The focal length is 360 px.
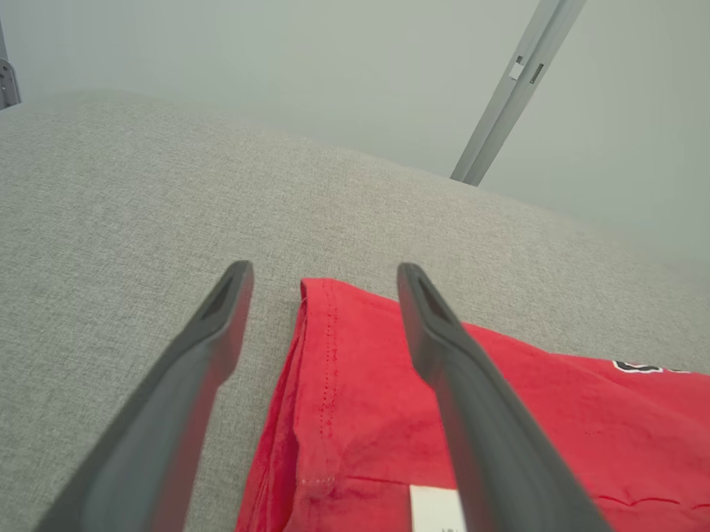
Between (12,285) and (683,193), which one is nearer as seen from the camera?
(12,285)

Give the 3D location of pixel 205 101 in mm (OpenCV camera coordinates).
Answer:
(-305, -338, 694)

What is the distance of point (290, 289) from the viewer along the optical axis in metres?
0.227

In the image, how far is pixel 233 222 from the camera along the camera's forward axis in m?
0.256

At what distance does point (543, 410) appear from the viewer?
0.727ft

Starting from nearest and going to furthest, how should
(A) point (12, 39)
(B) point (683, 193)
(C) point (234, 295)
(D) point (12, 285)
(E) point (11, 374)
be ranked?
1. (C) point (234, 295)
2. (E) point (11, 374)
3. (D) point (12, 285)
4. (A) point (12, 39)
5. (B) point (683, 193)

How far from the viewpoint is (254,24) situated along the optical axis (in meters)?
0.614

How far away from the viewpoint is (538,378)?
234 mm

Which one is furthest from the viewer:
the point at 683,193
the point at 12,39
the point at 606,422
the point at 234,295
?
the point at 683,193

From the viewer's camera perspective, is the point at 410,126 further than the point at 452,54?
Yes

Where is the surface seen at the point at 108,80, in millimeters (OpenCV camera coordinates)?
(-501, -379, 660)

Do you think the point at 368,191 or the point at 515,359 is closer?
the point at 515,359

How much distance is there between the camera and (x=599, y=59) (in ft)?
2.172

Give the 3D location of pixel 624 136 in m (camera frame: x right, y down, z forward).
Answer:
(0.530, -0.257, 0.745)

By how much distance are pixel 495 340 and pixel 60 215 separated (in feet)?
0.979

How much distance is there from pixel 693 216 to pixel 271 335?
1.040 meters

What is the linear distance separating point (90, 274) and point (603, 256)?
0.467 meters

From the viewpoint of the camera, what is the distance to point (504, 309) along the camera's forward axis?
10.89 inches

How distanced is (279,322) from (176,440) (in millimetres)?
149

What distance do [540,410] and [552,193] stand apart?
728mm

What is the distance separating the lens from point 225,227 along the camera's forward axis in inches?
9.80

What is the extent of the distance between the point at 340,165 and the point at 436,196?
0.109 meters

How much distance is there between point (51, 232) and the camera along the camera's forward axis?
7.94 inches
